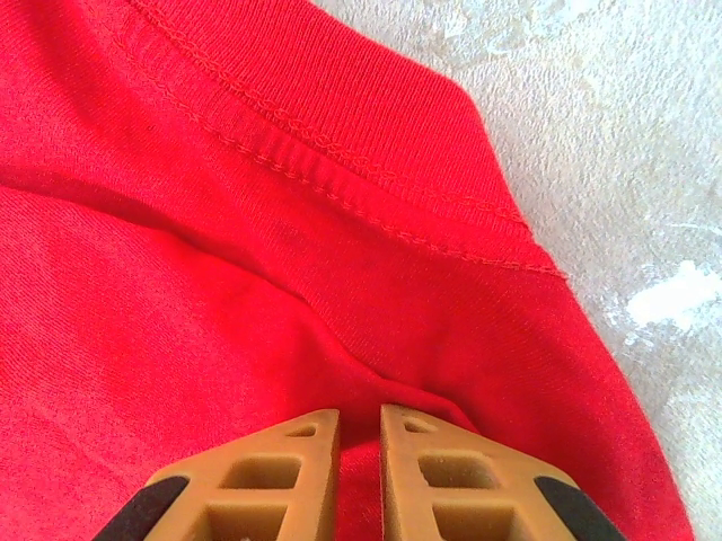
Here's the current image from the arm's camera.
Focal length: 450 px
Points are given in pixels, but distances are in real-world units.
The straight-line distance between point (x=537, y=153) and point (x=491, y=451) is 5.0 cm.
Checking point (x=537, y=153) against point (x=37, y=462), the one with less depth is point (x=537, y=153).
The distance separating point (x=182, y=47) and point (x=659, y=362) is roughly 10.4 cm.
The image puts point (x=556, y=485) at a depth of 6.2 cm.
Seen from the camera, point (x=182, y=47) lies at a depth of 8.0 cm.
